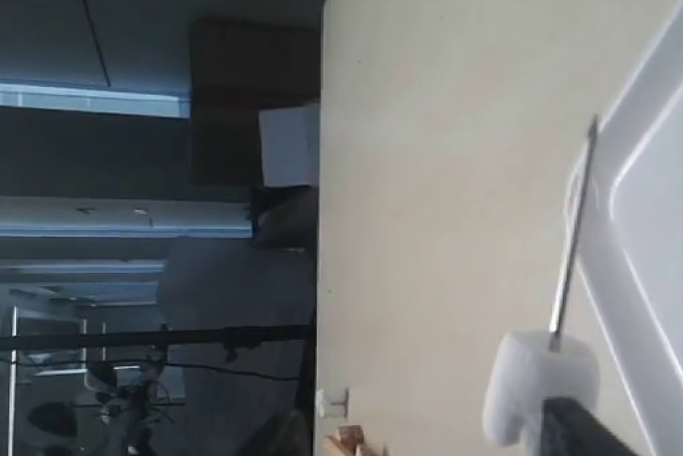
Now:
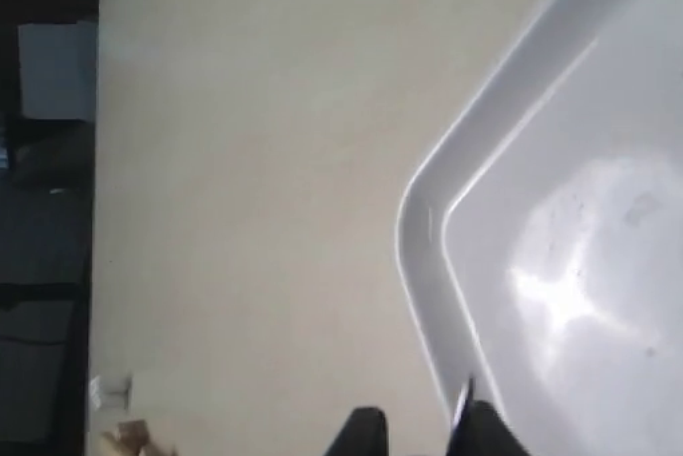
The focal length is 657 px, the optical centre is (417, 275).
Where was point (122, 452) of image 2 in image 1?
[342, 450]
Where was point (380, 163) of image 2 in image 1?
[550, 152]
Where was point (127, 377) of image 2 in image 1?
[345, 390]
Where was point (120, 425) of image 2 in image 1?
[340, 429]
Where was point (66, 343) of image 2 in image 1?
[297, 380]
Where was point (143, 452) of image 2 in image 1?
[359, 450]
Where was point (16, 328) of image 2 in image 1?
[259, 367]
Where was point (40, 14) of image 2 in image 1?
[276, 99]
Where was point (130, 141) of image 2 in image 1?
[345, 185]
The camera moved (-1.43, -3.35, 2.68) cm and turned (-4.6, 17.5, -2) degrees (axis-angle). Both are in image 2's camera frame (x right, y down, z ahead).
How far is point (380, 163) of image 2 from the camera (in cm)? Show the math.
In image 1: (550, 152)
Lens distortion: small
Corrected for the turn = (550, 152) rotated by (4.6, -17.5, 2) degrees = (353, 100)
Parallax in y = 100 - 163 = -63 px
Pixels from centre = 100 - 275 = -175 px
Depth = (focal length * move down - pixels from centre * move ahead) / parallax = (657 * (-3.35) - (-175) * 2.68) / (-63) = (-2200.95 - (-469)) / (-63) = -1731.95 / (-63) = 27.5 cm
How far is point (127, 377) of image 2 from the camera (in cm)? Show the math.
In image 1: (345, 390)
Lens distortion: small
Corrected for the turn = (345, 390) rotated by (4.6, -17.5, 2) degrees = (126, 337)
Parallax in y = 337 - 377 = -40 px
Pixels from centre = 337 - 275 = 62 px
Depth = (focal length * move down - pixels from centre * move ahead) / parallax = (657 * (-3.35) - 62 * 2.68) / (-40) = (-2200.95 - 166.16) / (-40) = -2367.11 / (-40) = 59.2 cm
